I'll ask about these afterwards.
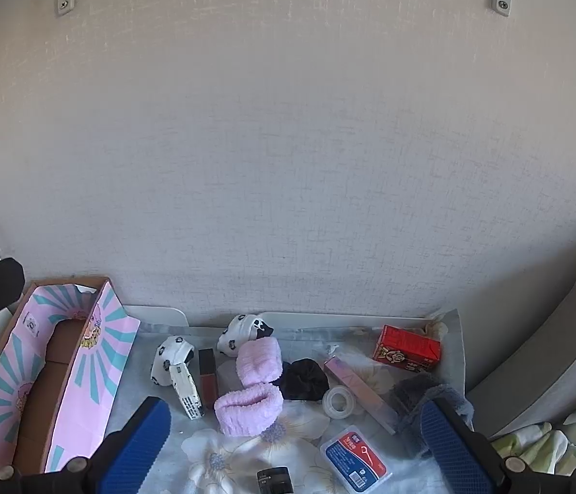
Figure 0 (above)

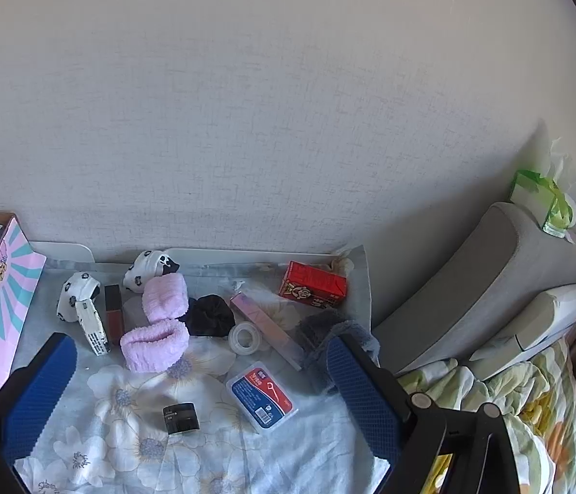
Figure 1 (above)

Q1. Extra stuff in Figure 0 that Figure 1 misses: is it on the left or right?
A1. Left.

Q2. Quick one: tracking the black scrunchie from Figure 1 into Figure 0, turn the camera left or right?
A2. Right.

